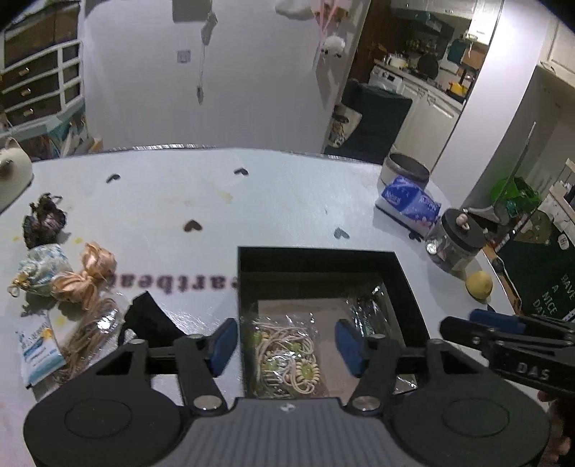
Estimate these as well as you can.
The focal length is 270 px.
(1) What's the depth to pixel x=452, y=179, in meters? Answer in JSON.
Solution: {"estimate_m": 1.576}
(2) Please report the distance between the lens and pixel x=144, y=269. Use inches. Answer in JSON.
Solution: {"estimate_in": 12.6}
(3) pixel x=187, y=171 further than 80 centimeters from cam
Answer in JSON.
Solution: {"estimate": false}
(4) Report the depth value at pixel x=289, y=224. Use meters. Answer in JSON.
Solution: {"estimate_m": 0.423}
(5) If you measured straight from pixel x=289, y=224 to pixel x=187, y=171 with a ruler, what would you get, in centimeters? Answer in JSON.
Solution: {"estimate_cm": 23.0}
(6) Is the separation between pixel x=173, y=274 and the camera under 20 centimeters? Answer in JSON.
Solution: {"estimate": false}
